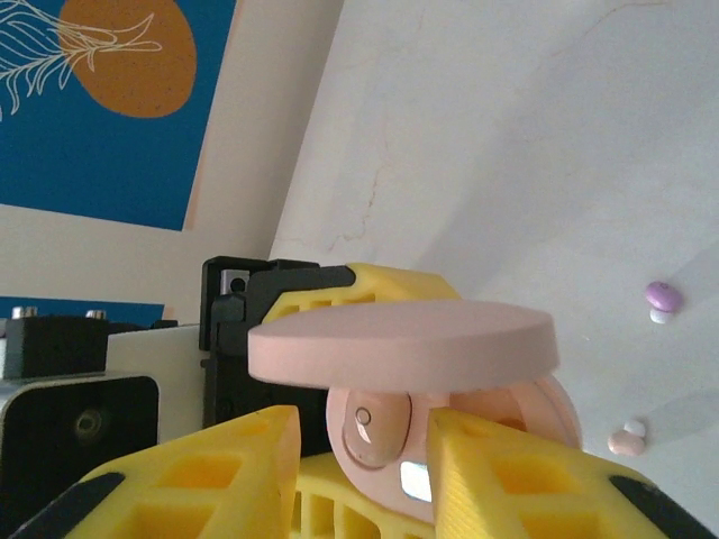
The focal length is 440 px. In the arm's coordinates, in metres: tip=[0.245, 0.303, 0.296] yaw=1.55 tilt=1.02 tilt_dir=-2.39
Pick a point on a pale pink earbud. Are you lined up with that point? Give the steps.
Pale pink earbud: pixel (378, 418)
Spot straight below the gripper: (384, 424)
Gap right in the picture ≈ -0.001 m
Gap up in the picture ≈ 0.002 m
Picture right, in the arm's axes = (cos(yaw), sin(yaw)) = (cos(1.55), sin(1.55)) = (0.021, 1.000)
Picture up, in the arm's axes = (-sin(yaw), cos(yaw)) = (-1.000, 0.021)
Move = gap right · picture right + gap up · picture up = -0.001 · (0.021, 1.000) + 0.002 · (-1.000, 0.021) = (-0.002, -0.001) m
Target = tip + move = (0.245, 0.303) + (-0.002, -0.001) = (0.243, 0.302) m
Distance to move = √((-0.002)² + (-0.001)²) = 0.002 m
Lined up (within 0.02 m)? 0.002 < 0.02, so yes
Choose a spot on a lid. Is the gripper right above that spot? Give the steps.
Lid: pixel (451, 345)
Spot straight below the gripper: (384, 424)
Gap right in the picture ≈ 0.037 m
Gap up in the picture ≈ 0.017 m
Picture right, in the arm's axes = (cos(yaw), sin(yaw)) = (cos(1.55), sin(1.55)) = (0.021, 1.000)
Picture up, in the arm's axes = (-sin(yaw), cos(yaw)) = (-1.000, 0.021)
Move = gap right · picture right + gap up · picture up = 0.037 · (0.021, 1.000) + 0.017 · (-1.000, 0.021) = (-0.016, 0.037) m
Target = tip + move = (0.245, 0.303) + (-0.016, 0.037) = (0.229, 0.340) m
Distance to move = √((-0.016)² + 0.037²) = 0.040 m
Lined up (within 0.02 m)? 0.040 ≥ 0.02, so no
